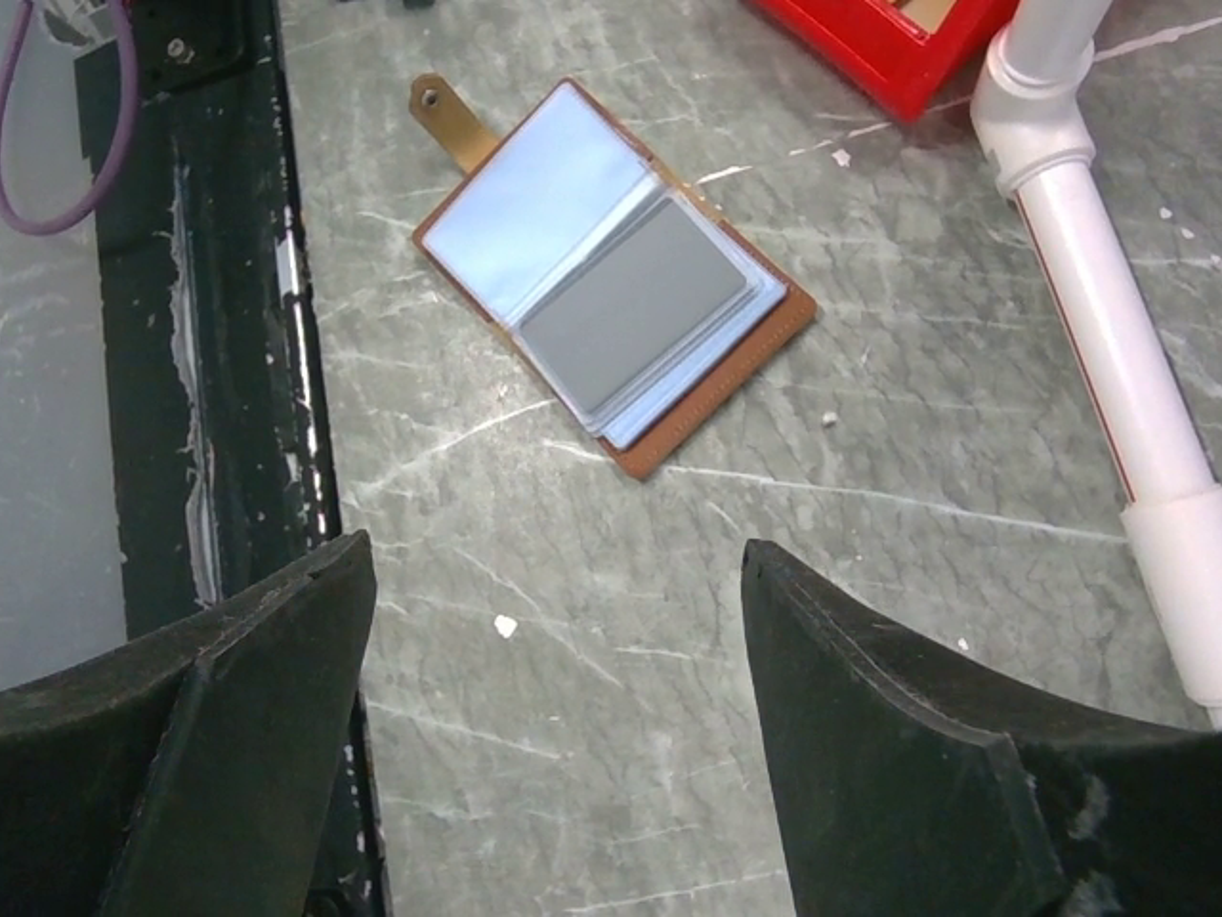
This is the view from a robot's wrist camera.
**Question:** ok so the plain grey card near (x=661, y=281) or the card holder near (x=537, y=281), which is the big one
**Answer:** card holder

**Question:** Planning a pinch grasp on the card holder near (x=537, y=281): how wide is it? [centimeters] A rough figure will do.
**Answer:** 10

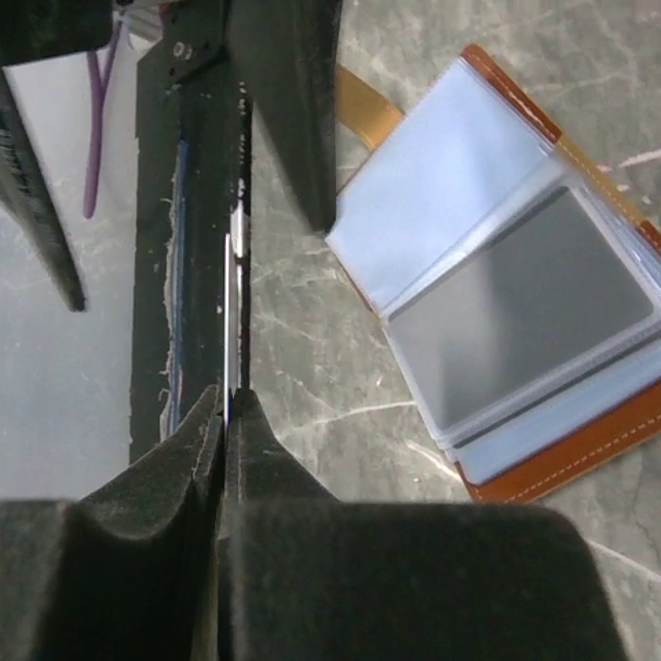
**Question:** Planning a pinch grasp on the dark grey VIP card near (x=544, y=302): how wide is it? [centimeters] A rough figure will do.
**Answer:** 6

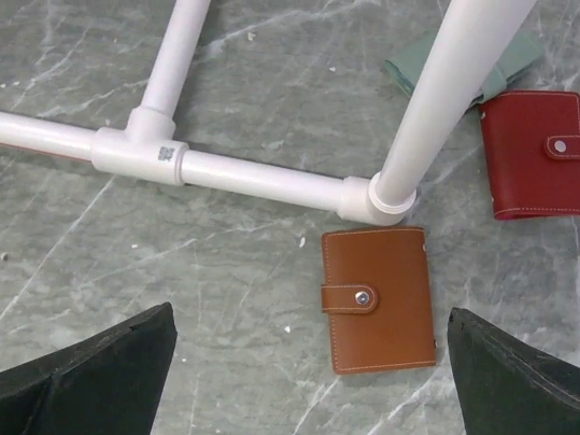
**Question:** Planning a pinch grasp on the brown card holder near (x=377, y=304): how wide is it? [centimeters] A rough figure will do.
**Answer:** 8

